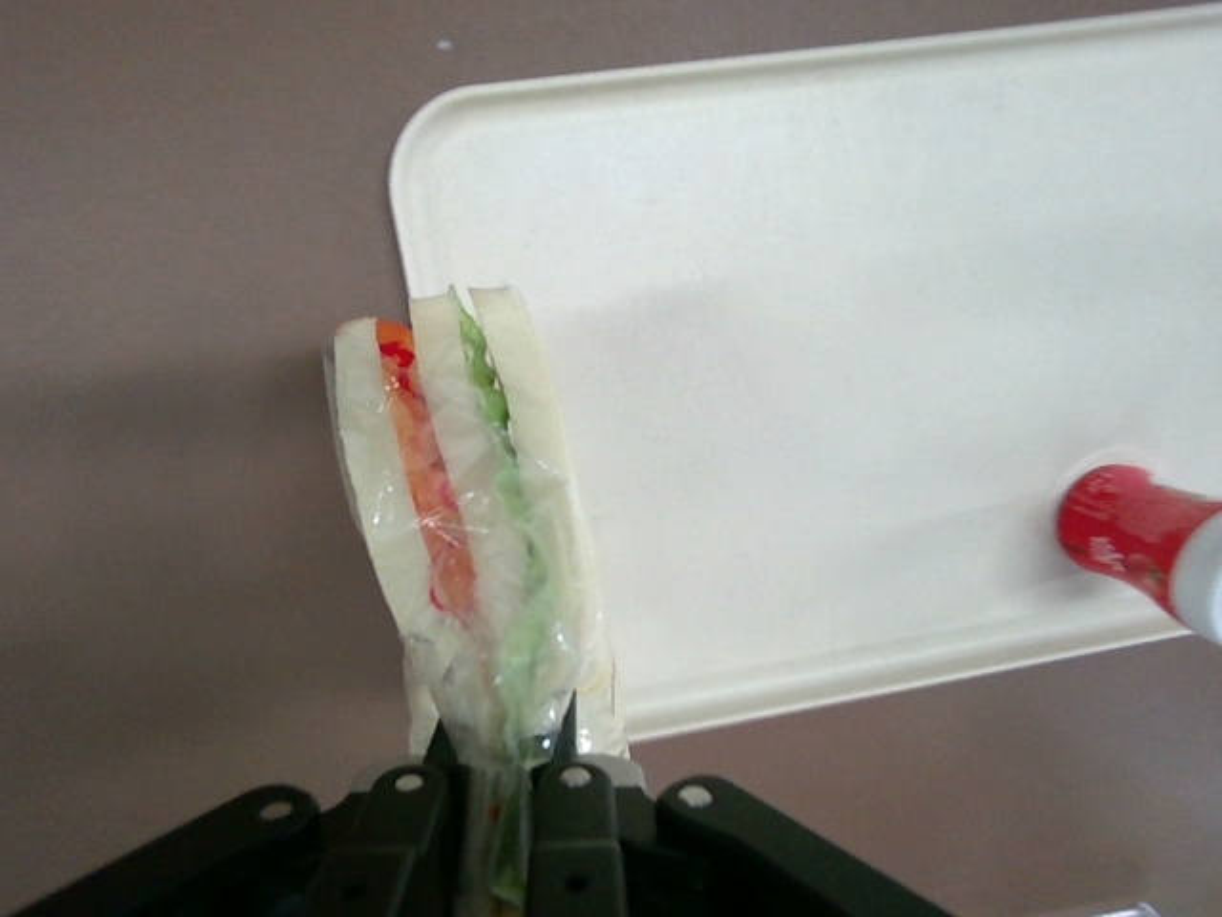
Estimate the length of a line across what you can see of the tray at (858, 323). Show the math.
Real span ≈ 27.6 cm
Edge pixels: (800, 54), (871, 696)
Span in the image = √((871 - 800)² + (696 - 54)²) = 646 px
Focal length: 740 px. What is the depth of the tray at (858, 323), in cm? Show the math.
Depth = focal length × real span / span in the image = 740 × 27.6 / 646 = 31.6 cm
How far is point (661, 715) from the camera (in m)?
0.335
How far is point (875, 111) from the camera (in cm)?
28.1
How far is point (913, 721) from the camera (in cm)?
35.7
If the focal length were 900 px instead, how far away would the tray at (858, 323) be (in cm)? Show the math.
Depth = focal length × real span / span in the image = 900 × 27.6 / 646 = 38.5 cm
